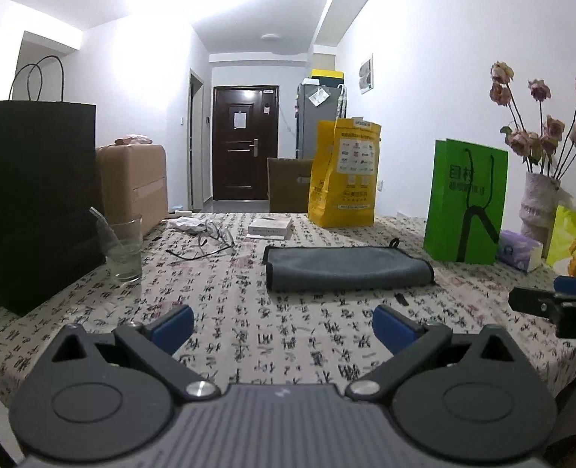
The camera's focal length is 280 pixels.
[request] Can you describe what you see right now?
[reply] I see a table with a black-and-white printed cloth holding a flat dark item, a clear cup and several bags, with dried flowers to the right and a dark door in the background.
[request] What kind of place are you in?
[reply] I'm in an indoor room with white walls and a dark door at the back.
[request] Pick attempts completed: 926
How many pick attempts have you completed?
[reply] I have completed 926 pick attempts.
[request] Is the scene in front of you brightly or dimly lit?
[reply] It is brightly lit.
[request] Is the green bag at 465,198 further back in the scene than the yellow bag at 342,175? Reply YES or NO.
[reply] NO
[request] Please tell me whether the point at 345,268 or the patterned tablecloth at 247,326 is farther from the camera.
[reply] the point at 345,268
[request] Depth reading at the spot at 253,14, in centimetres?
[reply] 270.1 centimeters
